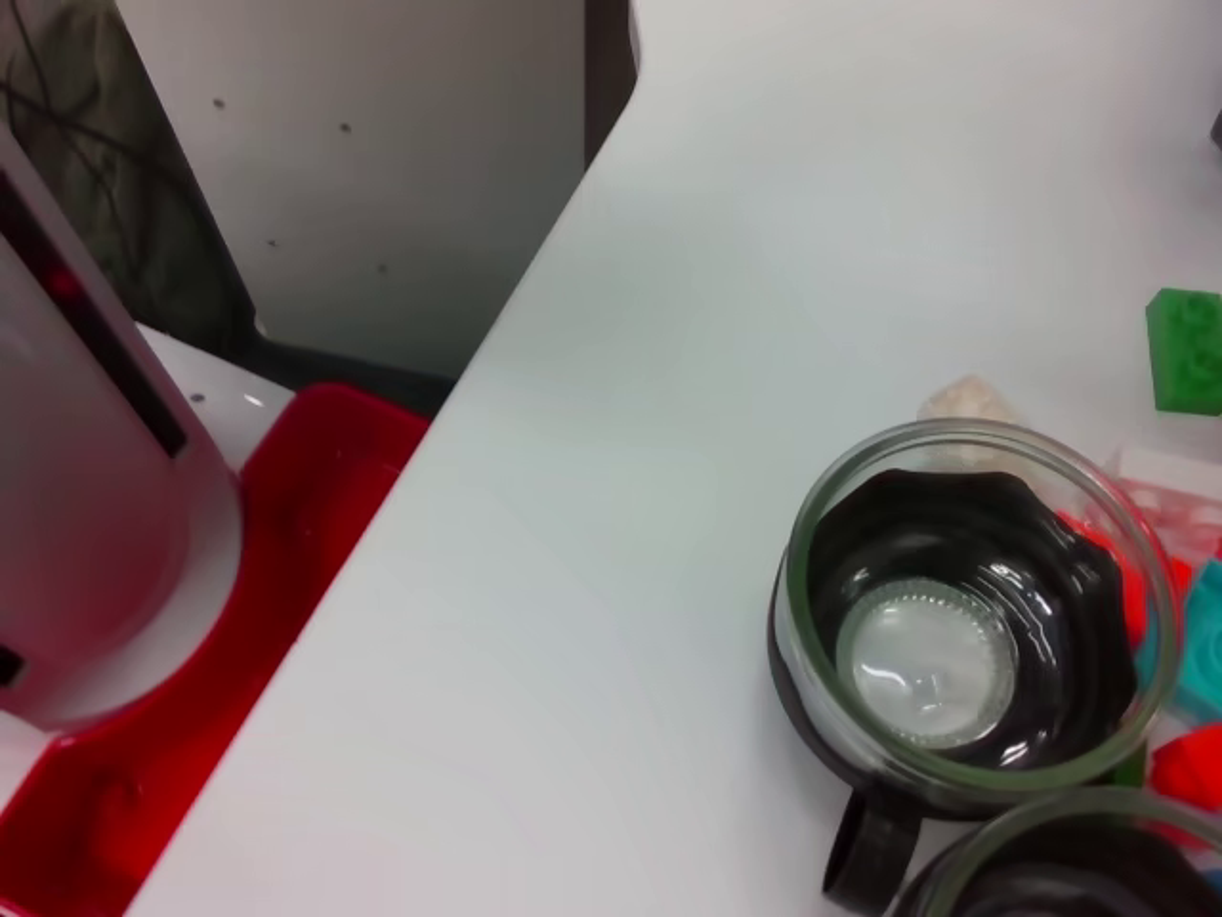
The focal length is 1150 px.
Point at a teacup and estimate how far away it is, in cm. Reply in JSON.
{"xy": [970, 631], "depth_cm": 25.9}
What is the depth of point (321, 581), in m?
0.795
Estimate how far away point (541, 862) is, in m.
0.243
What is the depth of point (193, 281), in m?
1.066
